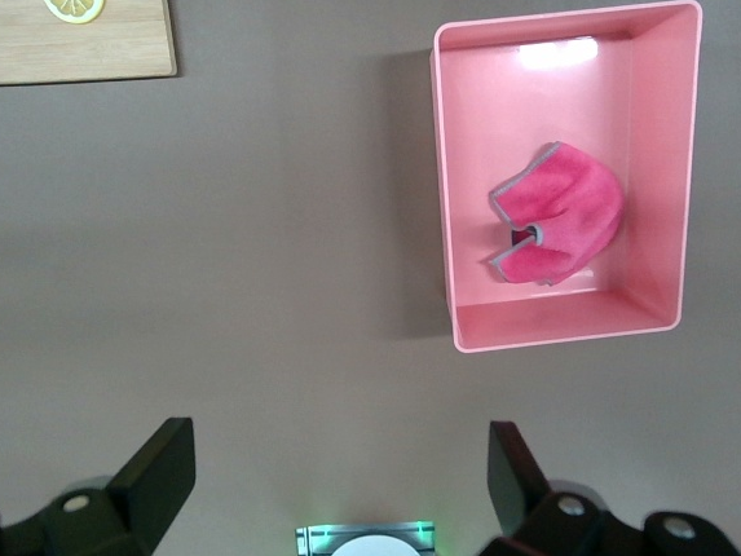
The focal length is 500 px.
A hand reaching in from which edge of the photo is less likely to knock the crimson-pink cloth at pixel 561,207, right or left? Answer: left
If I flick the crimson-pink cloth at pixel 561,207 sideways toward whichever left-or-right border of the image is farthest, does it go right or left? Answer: left
